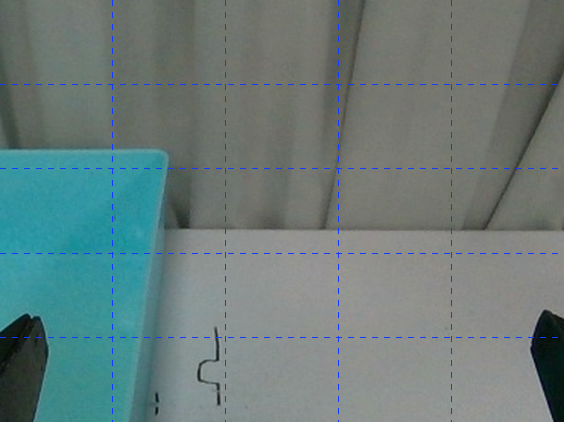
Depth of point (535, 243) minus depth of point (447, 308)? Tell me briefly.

Relative to the camera, point (535, 243) is deeper than point (447, 308) by 88mm.

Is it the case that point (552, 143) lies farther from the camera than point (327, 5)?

Yes

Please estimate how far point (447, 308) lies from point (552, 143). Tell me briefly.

Measured point to point, point (447, 308) and point (552, 143) are 170mm apart.

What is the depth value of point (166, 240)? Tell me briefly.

Point (166, 240) lies at roughly 539mm from the camera.

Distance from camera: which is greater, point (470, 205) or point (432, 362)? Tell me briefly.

Between point (432, 362) and point (470, 205), the one that lies farther from the camera is point (470, 205).

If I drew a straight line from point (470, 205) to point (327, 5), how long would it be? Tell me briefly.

A string stretched from point (470, 205) to point (327, 5) would measure 241mm.

